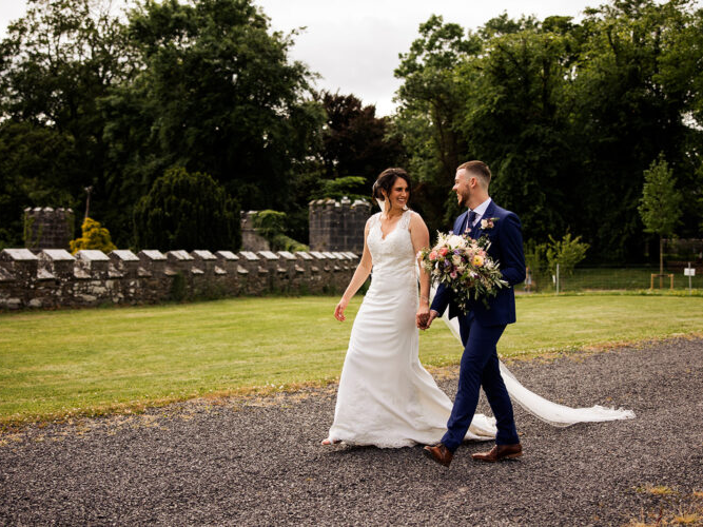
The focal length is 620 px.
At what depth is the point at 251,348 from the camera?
9.70 m

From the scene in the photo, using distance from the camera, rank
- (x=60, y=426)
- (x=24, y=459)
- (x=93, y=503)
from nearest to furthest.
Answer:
(x=93, y=503) → (x=24, y=459) → (x=60, y=426)

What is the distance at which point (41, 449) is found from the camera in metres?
4.44

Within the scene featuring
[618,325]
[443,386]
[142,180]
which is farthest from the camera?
[142,180]

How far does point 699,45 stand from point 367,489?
112ft

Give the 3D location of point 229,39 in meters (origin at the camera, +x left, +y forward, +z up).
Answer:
(6.32, 31.97, 11.57)

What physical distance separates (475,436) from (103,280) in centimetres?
1128

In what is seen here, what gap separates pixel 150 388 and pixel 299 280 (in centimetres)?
1329

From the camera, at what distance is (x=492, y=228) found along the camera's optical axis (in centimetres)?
438

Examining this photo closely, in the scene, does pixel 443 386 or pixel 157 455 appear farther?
pixel 443 386

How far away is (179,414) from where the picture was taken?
17.8ft

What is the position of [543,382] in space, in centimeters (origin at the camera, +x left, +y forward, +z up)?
(-211, 684, -130)

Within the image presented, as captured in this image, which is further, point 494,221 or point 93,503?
point 494,221

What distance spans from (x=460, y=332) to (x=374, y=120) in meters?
39.9

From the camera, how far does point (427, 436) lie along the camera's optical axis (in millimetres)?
4697

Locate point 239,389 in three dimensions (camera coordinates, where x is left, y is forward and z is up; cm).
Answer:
(115, 636, -129)

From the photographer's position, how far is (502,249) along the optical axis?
4.40 m

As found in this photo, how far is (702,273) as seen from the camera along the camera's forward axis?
79.6 feet

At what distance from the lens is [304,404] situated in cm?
584

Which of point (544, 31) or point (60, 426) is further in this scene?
point (544, 31)

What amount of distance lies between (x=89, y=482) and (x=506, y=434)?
2735 mm

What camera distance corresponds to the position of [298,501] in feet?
11.5

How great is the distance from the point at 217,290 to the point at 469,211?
13.1 m
